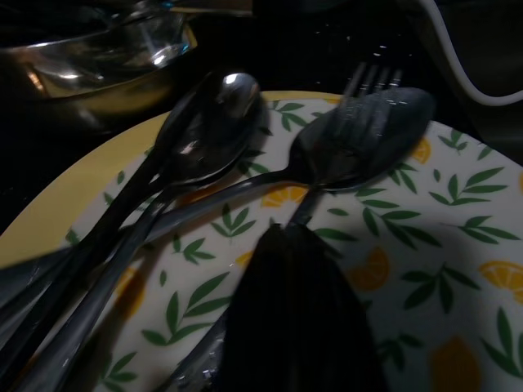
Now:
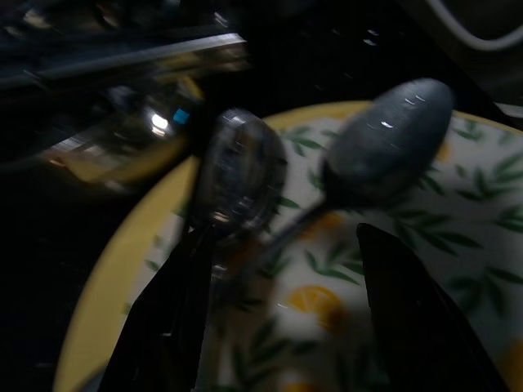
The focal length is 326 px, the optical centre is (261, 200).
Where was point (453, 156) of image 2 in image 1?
[433, 160]
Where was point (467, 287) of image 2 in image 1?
[421, 281]
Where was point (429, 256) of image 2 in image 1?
[390, 246]
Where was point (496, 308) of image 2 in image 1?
[443, 305]
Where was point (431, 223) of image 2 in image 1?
[399, 216]
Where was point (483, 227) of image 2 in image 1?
[447, 229]
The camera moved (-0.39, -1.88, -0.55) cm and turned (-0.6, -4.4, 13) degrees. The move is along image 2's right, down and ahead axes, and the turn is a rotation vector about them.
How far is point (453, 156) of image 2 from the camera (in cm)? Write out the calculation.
Match in image 1: (433, 160)
Lens distortion: small
With the camera's turn undone = (433, 160) rotated by (0.6, 4.4, -13) degrees = (452, 112)
Disparity in y = 112 − 156 = -44 px
Pixels from centre = 112 − 200 = -88 px
Depth = (focal length × move down − pixels from centre × move ahead) ÷ disparity = (326 × (-1.88) − (-88) × (-0.55)) ÷ (-44) = (-612.88 − 48.4) ÷ (-44) = -661.28 ÷ (-44) = 15.0 cm
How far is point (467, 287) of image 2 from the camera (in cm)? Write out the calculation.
Match in image 1: (421, 281)
Lens distortion: small
With the camera's turn undone = (421, 281) rotated by (0.6, 4.4, -13) degrees = (467, 238)
Disparity in y = 238 − 287 = -49 px
Pixels from centre = 238 − 200 = 38 px
Depth = (focal length × move down − pixels from centre × move ahead) ÷ disparity = (326 × (-1.88) − 38 × (-0.55)) ÷ (-49) = (-612.88 − (-20.9)) ÷ (-49) = -591.98 ÷ (-49) = 12.1 cm
